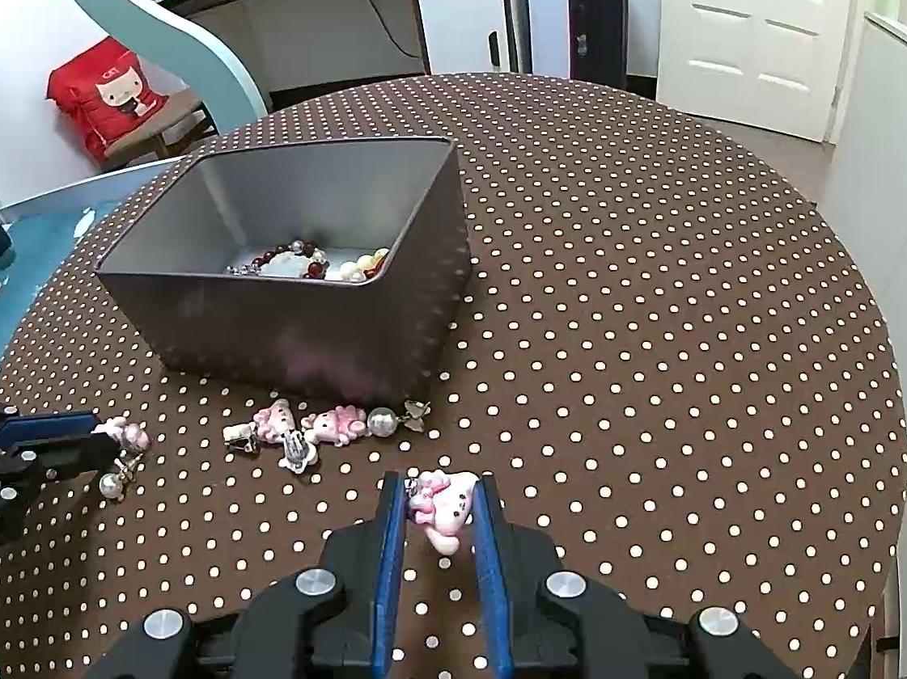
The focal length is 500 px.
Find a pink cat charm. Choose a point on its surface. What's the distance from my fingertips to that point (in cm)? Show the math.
Where the fingertips would meet: at (441, 503), depth ≈ 12.9 cm
Pink cat charm: at (340, 427), depth ≈ 19.1 cm
Forward = object depth − fingertip depth = 19.1 − 12.9 = 6.2 cm
Right of the fingertips ≈ -3.9 cm
Down from the fingertips ≈ -1.3 cm
Distance = √(forward² + right² + down²) = √(6.2² + (-3.9)² + (-1.3)²) = 7.4 cm
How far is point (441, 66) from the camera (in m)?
1.407
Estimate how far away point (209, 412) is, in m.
0.213
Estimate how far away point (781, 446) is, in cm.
16.2
